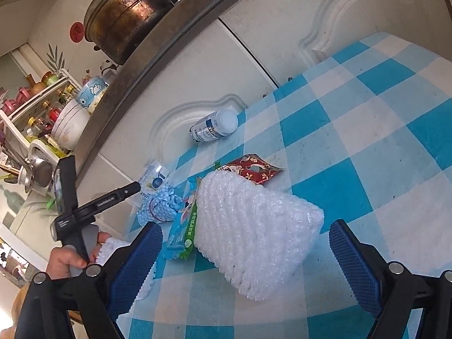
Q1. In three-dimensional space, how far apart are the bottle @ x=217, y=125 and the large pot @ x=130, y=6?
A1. about 409 millimeters

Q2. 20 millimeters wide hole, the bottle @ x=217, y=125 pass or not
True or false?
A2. false

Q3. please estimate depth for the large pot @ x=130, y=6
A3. about 377 millimeters

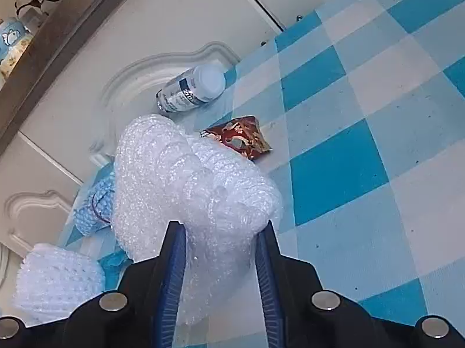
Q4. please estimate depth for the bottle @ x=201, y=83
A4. about 377 millimeters

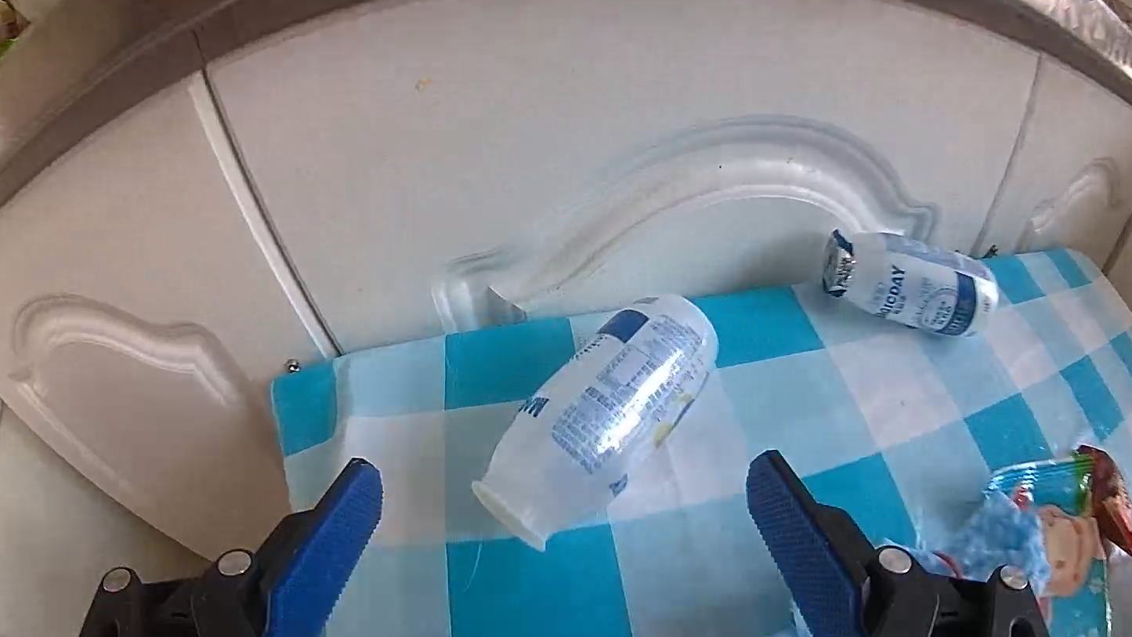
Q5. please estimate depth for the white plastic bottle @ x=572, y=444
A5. about 133 millimeters

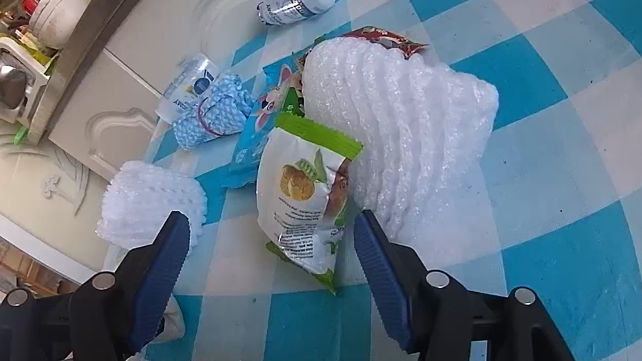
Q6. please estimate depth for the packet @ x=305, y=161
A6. about 122 millimeters

